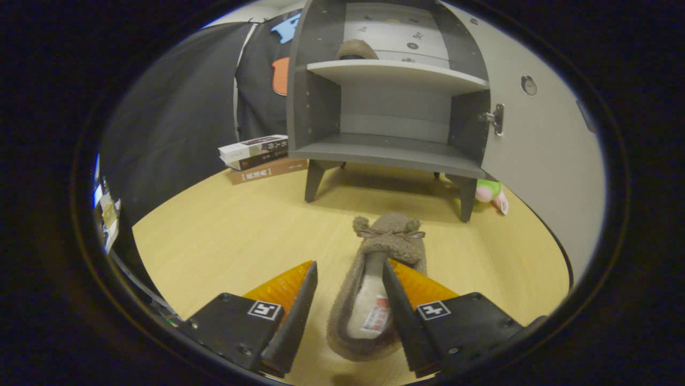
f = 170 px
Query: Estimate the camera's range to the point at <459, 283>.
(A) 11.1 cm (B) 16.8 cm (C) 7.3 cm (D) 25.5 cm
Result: B
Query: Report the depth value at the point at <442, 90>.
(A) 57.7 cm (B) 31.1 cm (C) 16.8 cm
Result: B
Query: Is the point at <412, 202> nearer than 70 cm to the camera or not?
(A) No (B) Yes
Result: B
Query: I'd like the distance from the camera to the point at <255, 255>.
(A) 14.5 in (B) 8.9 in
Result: B
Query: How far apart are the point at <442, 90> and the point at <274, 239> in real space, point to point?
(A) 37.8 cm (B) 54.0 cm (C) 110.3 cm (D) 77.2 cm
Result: B
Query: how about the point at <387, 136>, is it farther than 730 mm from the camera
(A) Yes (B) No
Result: B
